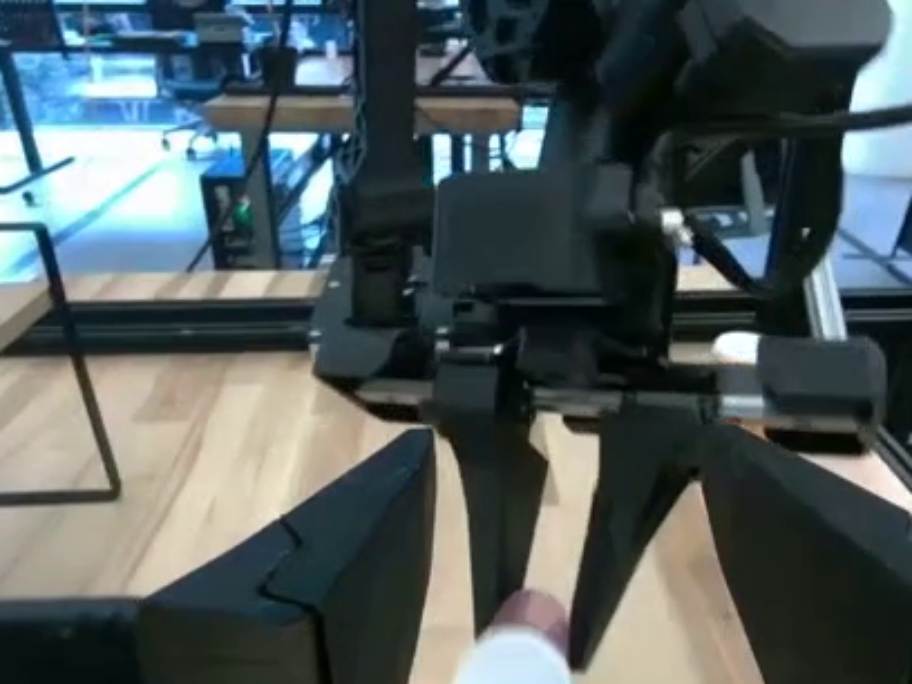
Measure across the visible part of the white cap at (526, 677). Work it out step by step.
Actual size ≈ 2.4 cm
Endpoints: (457, 677), (571, 677)
Apparent size = 571 − 457 = 114 px
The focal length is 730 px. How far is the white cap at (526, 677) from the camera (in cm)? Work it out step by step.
Distance from the camera = focal length × actual size / apparent size = 730 × 2.4 / 114 = 15.4 cm
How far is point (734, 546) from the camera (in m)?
0.094
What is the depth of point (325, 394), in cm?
57.3
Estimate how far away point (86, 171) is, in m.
3.731
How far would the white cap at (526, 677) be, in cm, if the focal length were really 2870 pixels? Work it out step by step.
Distance from the camera = focal length × actual size / apparent size = 2870 × 2.4 / 114 = 60.4 cm
